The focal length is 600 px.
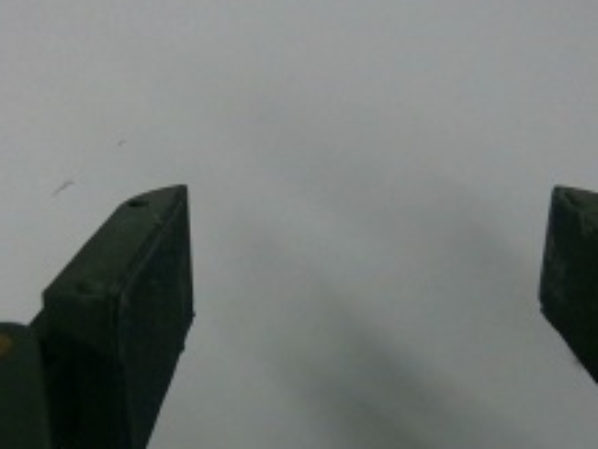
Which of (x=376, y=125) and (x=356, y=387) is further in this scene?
(x=376, y=125)

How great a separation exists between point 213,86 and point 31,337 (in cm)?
11.5

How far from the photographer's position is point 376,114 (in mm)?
166

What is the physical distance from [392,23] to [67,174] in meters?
0.104

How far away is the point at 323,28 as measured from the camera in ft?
0.587

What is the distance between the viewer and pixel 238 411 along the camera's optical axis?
0.445 feet

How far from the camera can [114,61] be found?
0.176 m

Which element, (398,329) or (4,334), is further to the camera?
(398,329)

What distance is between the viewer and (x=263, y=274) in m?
0.148

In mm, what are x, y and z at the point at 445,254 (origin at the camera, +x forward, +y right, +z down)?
(148, 36, 7)

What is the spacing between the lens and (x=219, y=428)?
0.441 ft

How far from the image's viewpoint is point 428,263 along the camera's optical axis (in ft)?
0.485

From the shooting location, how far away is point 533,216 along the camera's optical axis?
15.2cm

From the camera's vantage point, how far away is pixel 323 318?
5.64 inches

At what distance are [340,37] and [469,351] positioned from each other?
98 mm

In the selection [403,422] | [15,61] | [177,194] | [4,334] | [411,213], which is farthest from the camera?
[15,61]

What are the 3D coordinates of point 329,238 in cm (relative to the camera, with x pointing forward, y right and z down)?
(15.1, 0.8, 0.3)

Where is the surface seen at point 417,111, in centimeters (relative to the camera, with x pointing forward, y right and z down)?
(16.6, 3.3, -3.2)

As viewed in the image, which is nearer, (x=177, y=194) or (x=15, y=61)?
(x=177, y=194)

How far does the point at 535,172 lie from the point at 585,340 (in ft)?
0.258

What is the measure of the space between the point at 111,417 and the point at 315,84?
121mm

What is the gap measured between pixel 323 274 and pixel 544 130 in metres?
0.074

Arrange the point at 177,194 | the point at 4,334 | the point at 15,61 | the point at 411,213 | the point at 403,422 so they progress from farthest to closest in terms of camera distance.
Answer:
the point at 15,61, the point at 411,213, the point at 403,422, the point at 177,194, the point at 4,334
